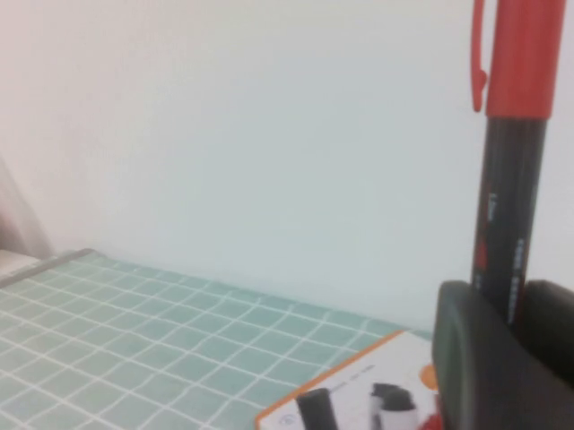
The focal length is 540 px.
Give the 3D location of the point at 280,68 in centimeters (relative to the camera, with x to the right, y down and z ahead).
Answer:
(0.0, -16.6, 59.1)

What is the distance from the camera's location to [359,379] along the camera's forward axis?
1.719 feet

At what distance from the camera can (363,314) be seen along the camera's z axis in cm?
66.6

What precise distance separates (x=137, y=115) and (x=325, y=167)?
0.292 m

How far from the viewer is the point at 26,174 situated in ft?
3.110

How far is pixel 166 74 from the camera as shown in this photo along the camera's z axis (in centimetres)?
68.5

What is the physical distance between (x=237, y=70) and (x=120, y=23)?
18.8 centimetres

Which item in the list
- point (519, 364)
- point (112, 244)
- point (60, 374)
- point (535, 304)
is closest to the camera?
point (519, 364)

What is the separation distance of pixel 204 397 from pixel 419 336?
0.241 m

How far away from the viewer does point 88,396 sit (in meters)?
0.561

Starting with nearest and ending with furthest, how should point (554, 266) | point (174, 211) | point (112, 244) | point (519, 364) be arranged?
point (519, 364)
point (554, 266)
point (174, 211)
point (112, 244)

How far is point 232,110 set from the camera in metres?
0.649

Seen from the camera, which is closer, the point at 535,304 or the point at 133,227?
the point at 535,304

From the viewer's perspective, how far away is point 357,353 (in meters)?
0.568

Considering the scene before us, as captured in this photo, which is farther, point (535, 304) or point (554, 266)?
point (554, 266)

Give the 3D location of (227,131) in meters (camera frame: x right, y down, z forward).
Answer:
(-0.064, -0.111, 0.665)

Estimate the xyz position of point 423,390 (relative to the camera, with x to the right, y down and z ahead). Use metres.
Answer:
(0.131, 0.154, 0.496)

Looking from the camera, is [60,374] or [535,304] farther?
[60,374]

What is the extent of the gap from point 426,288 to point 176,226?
14.57 inches

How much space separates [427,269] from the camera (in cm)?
58.6

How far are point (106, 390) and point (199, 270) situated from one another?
0.838 ft

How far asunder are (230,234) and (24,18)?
44.2cm

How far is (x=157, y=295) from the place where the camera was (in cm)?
79.9
